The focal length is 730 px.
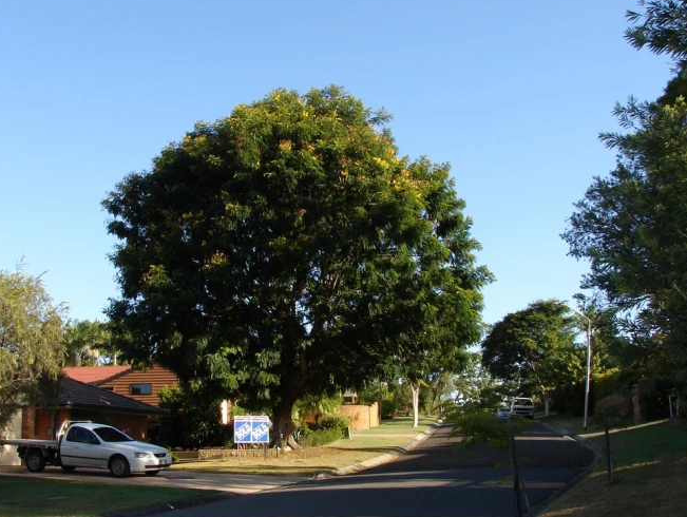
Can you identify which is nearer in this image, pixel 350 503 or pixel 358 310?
pixel 350 503

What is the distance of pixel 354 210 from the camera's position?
26560mm

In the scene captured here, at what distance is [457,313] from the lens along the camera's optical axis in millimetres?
28601

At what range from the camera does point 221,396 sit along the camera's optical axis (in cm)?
2832

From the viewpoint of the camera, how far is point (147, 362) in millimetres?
28358

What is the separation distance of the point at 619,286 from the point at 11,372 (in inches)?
704

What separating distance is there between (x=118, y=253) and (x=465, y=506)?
60.9 ft

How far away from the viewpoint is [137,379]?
4389cm

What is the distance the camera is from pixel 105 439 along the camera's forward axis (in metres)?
24.6

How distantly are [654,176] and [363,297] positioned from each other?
21.4m

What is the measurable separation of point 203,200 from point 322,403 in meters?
14.3

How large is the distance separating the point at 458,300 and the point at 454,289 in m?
0.45

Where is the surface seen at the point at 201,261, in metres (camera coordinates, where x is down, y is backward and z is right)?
(0.10, -27.42, -5.35)

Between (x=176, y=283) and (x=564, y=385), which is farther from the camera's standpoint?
(x=564, y=385)

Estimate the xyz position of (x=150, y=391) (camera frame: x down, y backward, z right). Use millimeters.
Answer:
(7910, -43213, -11449)

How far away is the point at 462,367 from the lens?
102 feet

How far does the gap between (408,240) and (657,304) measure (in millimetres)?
20808

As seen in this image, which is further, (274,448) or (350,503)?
(274,448)

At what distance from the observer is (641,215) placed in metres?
6.01

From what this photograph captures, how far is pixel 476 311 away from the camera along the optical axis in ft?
97.8

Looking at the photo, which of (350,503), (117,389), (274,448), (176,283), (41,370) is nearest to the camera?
(350,503)

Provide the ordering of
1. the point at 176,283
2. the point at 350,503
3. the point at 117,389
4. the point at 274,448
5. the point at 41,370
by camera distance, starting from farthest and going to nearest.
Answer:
the point at 117,389, the point at 274,448, the point at 176,283, the point at 41,370, the point at 350,503

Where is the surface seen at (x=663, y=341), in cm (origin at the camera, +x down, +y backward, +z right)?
(57, -504, 219)
